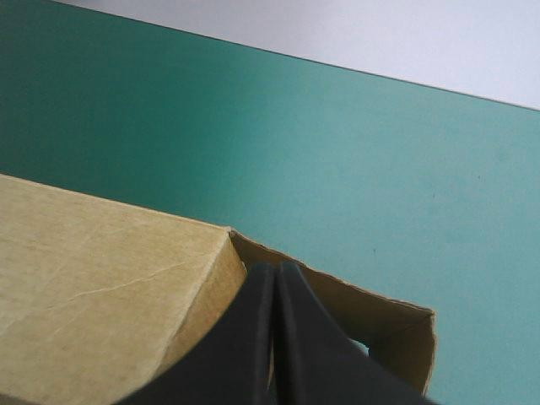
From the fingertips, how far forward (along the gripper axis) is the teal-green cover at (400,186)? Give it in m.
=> Looks like 0.306 m.
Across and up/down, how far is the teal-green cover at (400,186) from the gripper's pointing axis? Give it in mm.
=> Move the gripper 135 mm to the right and 85 mm down.
